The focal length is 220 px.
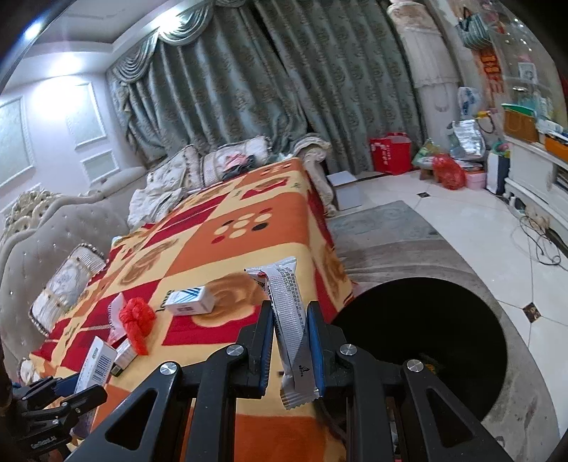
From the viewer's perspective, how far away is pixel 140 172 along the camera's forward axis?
187.5 centimetres

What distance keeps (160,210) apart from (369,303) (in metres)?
1.78

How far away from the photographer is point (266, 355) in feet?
0.26

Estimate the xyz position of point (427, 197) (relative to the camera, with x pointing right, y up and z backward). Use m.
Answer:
(1.005, 0.390, -1.283)

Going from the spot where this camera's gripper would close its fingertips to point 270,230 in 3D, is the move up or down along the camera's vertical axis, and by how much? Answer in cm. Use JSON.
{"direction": "up", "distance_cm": 8.0}

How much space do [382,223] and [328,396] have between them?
1.30 meters

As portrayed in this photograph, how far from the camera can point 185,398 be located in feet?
0.21

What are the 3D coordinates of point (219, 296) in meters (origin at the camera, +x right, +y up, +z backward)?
(-0.098, -0.065, -0.310)

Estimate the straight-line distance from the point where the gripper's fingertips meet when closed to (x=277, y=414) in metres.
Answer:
0.10

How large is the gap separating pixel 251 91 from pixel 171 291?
6.311 ft

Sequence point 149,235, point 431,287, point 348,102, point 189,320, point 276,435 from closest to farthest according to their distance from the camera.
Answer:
point 276,435
point 431,287
point 189,320
point 149,235
point 348,102

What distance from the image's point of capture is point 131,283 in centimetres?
47.0

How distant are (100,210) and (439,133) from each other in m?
3.01

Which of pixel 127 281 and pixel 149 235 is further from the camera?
pixel 149 235

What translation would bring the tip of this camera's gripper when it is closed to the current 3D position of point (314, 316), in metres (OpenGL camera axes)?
(0.013, 0.005, 0.025)

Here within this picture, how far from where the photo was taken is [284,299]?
0.11m

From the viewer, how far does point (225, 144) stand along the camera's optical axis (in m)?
1.79

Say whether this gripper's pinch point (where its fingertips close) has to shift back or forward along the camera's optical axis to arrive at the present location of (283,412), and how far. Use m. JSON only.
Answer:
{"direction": "forward", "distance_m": 0.020}

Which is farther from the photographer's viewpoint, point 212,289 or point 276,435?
point 212,289

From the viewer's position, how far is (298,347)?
0.11 metres

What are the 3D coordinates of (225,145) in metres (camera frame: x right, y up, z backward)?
(-0.536, 0.955, -1.736)

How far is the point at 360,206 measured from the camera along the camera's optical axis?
1.46 metres

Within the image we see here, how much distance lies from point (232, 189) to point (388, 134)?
1.83 meters

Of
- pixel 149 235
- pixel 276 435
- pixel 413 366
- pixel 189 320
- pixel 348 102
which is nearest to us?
pixel 413 366

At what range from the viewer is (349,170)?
200.4 centimetres

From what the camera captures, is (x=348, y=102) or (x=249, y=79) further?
(x=348, y=102)

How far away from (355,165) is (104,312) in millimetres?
2212
